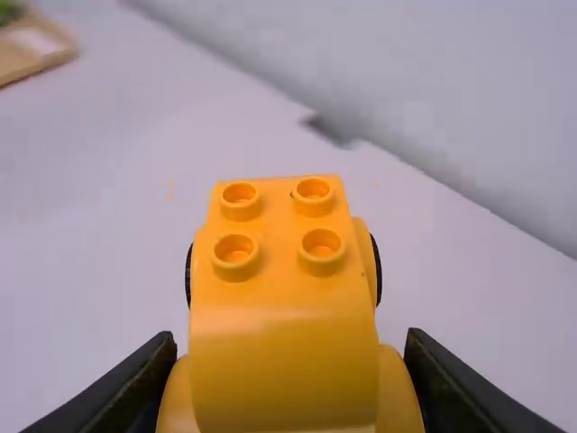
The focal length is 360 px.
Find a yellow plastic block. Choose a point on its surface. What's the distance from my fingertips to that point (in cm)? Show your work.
Where the fingertips would meet: at (292, 350), depth: about 9.5 cm
Yellow plastic block: at (283, 342), depth: about 6.1 cm
Ahead = object depth - fingertip depth = 6.1 - 9.5 = -3.4 cm
Right of the fingertips: about -0.2 cm
Down from the fingertips: about -1.4 cm
Total distance = sqrt(ahead^2 + right^2 + down^2) = sqrt((-3.4)^2 + (-0.2)^2 + (-1.4)^2) = 3.7 cm
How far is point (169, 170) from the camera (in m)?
0.363
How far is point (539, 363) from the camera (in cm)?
25.0
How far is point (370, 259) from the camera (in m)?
0.071
